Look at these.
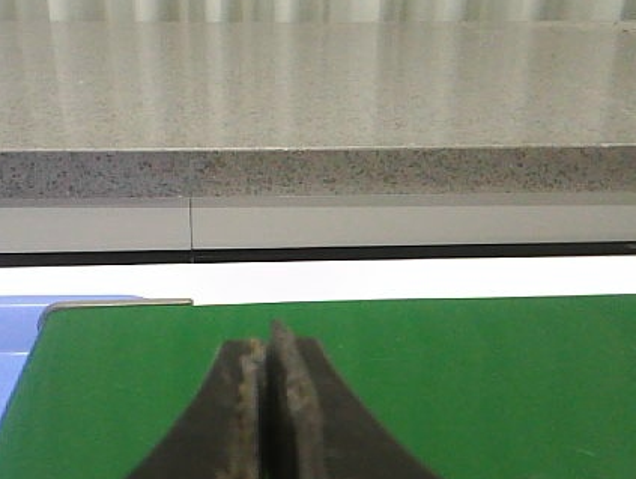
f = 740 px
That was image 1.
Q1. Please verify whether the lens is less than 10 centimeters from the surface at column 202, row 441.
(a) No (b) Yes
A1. (b) Yes

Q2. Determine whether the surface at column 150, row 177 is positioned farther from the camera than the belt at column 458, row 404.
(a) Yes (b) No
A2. (a) Yes

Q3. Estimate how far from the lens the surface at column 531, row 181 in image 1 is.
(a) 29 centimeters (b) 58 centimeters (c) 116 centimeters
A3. (b) 58 centimeters

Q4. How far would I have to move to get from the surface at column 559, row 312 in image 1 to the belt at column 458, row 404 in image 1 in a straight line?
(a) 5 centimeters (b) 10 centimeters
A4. (b) 10 centimeters

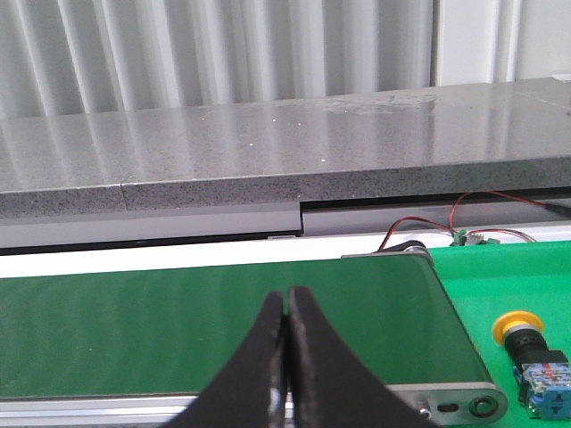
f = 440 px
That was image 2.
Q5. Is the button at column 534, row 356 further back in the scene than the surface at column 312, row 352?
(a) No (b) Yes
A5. (b) Yes

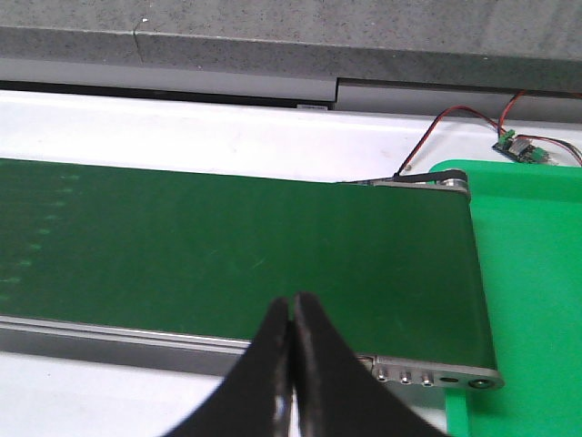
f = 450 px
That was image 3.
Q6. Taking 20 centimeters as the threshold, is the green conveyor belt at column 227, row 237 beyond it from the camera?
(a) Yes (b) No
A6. (a) Yes

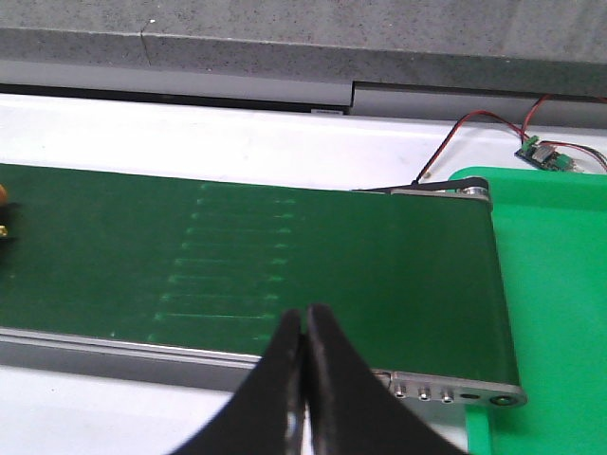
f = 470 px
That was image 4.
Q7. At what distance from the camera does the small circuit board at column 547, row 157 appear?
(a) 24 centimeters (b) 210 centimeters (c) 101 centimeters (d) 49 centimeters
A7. (d) 49 centimeters

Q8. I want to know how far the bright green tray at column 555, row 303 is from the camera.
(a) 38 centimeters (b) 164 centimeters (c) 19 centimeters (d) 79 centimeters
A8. (a) 38 centimeters

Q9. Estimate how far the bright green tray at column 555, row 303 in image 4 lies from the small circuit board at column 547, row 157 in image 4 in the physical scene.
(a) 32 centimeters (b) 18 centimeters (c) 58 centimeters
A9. (b) 18 centimeters

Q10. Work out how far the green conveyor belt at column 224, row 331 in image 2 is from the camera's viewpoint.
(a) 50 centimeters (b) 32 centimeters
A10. (b) 32 centimeters

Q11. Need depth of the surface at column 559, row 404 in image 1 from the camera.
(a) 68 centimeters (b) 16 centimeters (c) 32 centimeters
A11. (c) 32 centimeters

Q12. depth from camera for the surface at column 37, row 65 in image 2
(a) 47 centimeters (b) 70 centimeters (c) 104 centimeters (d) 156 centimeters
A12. (c) 104 centimeters

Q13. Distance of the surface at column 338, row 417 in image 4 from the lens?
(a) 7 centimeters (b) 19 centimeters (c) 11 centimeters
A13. (a) 7 centimeters

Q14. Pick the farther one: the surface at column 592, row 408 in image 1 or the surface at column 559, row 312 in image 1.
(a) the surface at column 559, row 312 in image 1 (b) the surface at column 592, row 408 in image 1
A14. (a) the surface at column 559, row 312 in image 1

